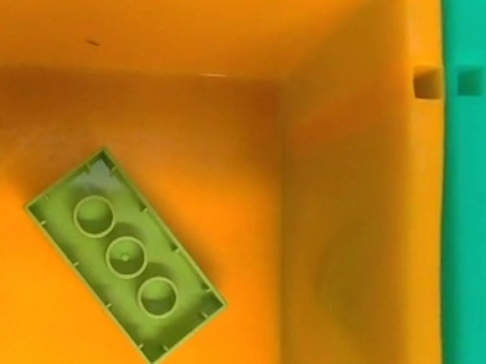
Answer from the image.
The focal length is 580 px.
Can you confirm whether the light green lego at (124,257) is wider than 0.05m? Answer in JSON.
Answer: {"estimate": false}
Which way does the light green lego at (124,257) need to move, left or right, to be horizontally centred in the photo? Answer in JSON.
Answer: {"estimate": "right"}
